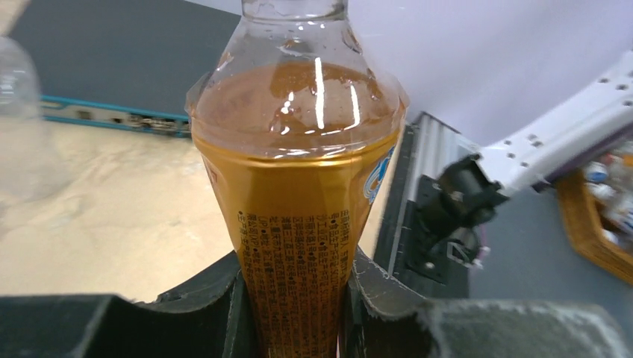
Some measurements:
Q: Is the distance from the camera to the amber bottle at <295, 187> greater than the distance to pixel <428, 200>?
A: No.
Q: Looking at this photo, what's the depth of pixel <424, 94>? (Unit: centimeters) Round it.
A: 70
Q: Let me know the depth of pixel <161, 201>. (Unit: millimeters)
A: 400
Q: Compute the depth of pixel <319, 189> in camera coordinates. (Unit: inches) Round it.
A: 3
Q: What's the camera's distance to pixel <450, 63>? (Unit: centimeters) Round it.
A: 64
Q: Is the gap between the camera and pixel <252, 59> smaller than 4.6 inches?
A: Yes.
